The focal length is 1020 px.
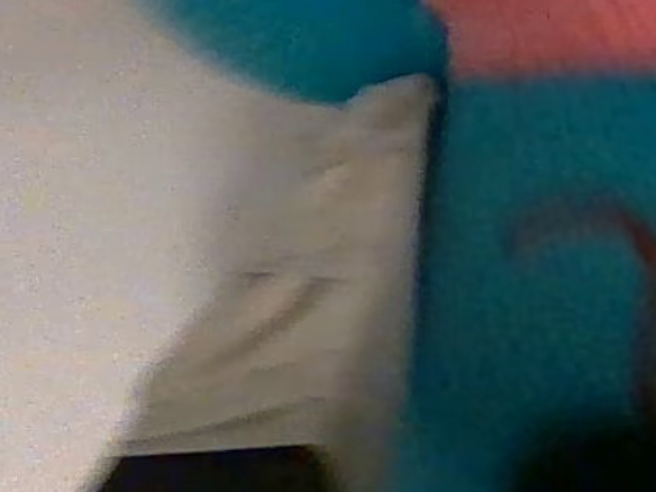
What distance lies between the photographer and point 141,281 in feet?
0.89

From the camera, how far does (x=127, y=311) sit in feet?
0.89

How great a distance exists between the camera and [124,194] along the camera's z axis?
0.27 metres

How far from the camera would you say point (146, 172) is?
26.6 cm

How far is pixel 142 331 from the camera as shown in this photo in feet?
0.89
